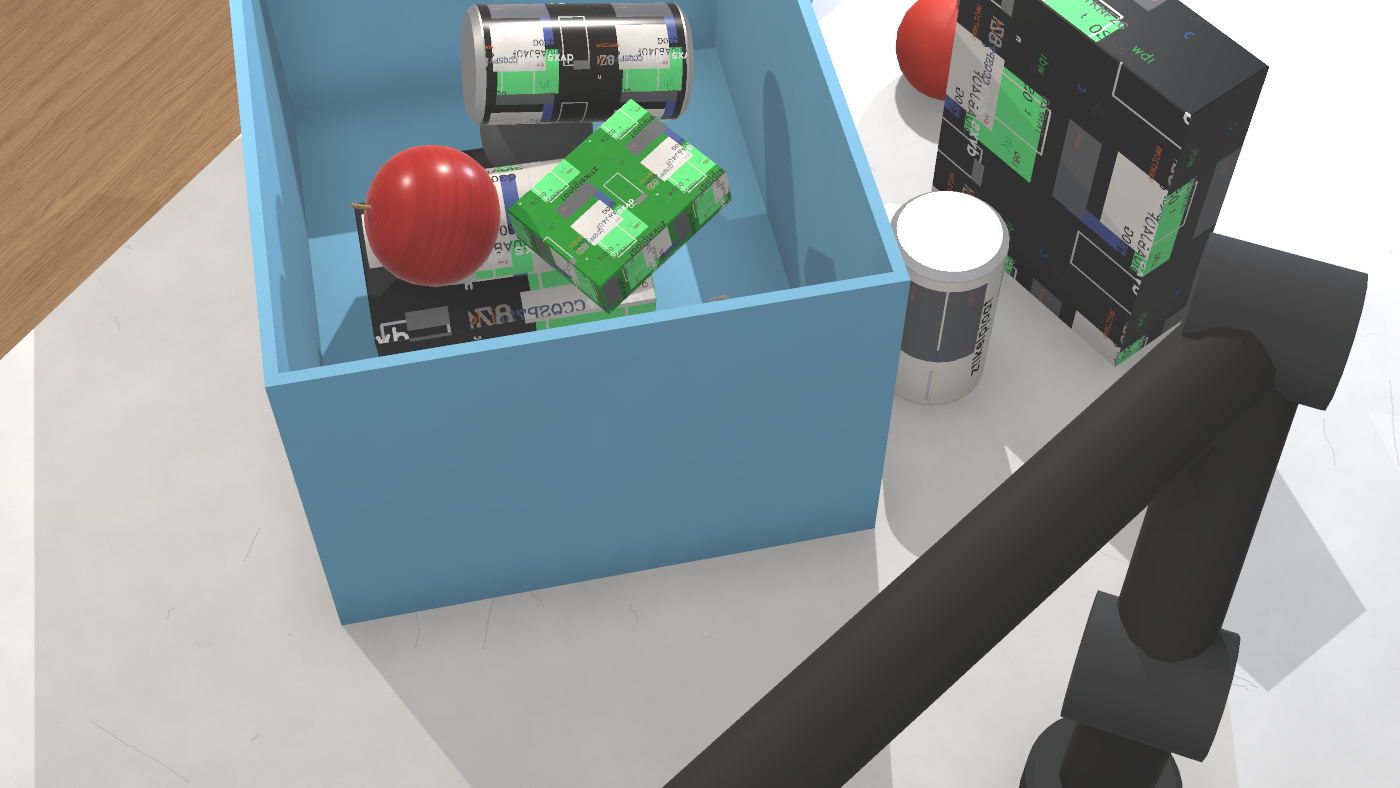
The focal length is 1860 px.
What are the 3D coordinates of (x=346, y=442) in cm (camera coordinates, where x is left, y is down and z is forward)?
(16.7, 2.3, 88.0)

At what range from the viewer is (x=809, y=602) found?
1.020m

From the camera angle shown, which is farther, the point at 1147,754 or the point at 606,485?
the point at 606,485

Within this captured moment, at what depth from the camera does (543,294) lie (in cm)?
105.8

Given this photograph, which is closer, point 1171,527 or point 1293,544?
point 1171,527

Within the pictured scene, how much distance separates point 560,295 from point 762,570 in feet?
0.634

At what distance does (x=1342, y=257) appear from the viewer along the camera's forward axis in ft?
3.822

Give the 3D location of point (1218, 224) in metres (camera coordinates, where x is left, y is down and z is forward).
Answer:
(-0.329, -0.108, 1.181)

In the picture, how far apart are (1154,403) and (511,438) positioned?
32.1 cm

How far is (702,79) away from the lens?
1.253 meters

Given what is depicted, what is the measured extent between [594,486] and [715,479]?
0.213 feet

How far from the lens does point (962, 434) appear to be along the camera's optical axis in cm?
108.6

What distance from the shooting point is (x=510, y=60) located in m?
1.005

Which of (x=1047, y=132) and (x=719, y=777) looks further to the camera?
(x=1047, y=132)

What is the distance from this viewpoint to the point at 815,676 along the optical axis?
2.311 feet

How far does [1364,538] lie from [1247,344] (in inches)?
13.95

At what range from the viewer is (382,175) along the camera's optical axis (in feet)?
3.107
